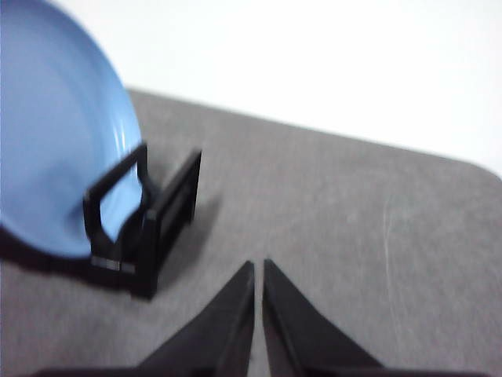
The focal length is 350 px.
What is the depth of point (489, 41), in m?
0.62
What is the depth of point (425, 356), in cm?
27.8
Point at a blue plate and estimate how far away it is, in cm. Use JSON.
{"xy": [70, 122], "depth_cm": 31.8}
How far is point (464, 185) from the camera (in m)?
0.60
